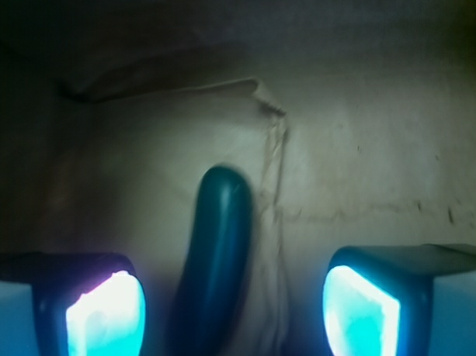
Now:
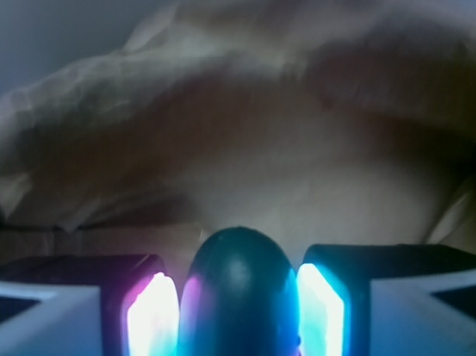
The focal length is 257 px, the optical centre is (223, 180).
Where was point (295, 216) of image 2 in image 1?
[361, 91]
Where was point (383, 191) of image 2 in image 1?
[464, 68]
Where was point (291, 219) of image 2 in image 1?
[356, 95]
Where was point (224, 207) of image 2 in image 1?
[271, 76]
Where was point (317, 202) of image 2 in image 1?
[389, 75]
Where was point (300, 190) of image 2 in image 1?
[369, 59]
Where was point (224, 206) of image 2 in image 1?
[270, 75]
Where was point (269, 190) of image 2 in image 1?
[330, 57]
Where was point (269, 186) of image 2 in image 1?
[329, 52]
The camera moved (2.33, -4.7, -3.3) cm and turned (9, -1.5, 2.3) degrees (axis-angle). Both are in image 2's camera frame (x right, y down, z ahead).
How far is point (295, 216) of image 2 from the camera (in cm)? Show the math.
In image 1: (361, 91)
Lens distortion: small
With the camera's turn undone = (361, 91) rotated by (-9, 1.5, -2.3) degrees = (361, 128)
Shift in y = 128 - 216 = -88 px
Pixels from centre = 128 - 180 = -52 px
Depth = (focal length * move down - pixels from centre * move ahead) / shift = (257 * (-4.7) - (-52) * (-3.3)) / (-88) = (-1207.9 - 171.6) / (-88) = -1379.5 / (-88) = 15.7 cm
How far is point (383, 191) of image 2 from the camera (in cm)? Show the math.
In image 1: (464, 68)
Lens distortion: too large to triangulate
Depth ≈ 14.6 cm
